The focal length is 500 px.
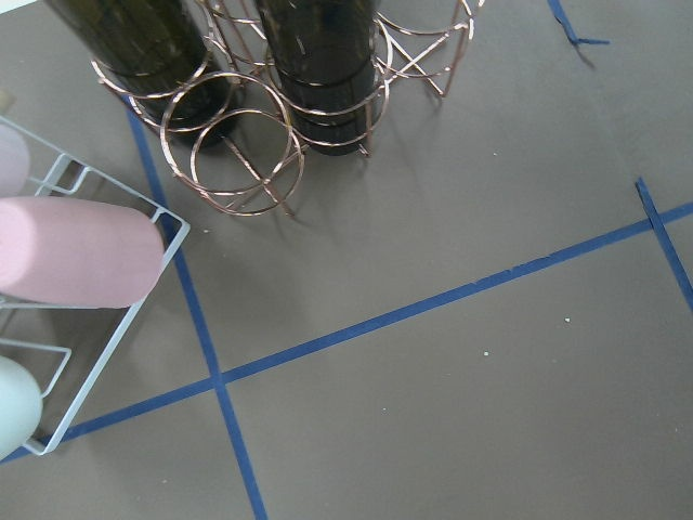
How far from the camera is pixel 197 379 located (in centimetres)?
42.4

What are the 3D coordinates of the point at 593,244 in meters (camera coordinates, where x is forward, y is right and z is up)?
(0.429, 0.210, 0.016)

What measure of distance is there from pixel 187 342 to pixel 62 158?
0.200 m

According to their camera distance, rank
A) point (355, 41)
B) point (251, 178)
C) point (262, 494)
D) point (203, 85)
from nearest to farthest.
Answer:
point (355, 41), point (203, 85), point (262, 494), point (251, 178)

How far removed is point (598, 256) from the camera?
0.428m

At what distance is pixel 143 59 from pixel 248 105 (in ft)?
0.466

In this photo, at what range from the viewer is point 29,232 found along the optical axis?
28.1 cm

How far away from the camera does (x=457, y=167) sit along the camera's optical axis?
1.452ft

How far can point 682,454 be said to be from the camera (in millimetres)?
402

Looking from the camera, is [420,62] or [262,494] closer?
[262,494]

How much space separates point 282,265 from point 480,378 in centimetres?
19.1

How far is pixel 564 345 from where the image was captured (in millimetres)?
418

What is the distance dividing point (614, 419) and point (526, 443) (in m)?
0.074

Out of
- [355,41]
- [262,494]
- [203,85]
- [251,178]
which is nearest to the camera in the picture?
[355,41]

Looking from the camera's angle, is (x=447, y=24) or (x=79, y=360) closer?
(x=79, y=360)

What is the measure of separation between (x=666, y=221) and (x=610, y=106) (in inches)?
4.41

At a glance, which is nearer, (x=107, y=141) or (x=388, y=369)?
(x=388, y=369)

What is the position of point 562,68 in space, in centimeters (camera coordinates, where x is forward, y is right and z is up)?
(45.2, 19.4, 17.5)

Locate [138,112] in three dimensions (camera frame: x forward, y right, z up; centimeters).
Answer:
(39.2, -16.3, 11.8)

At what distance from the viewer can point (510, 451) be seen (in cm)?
40.8

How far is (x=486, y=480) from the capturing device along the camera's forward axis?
1.331 ft

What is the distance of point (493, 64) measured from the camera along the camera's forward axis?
0.454m

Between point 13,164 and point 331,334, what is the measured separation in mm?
269
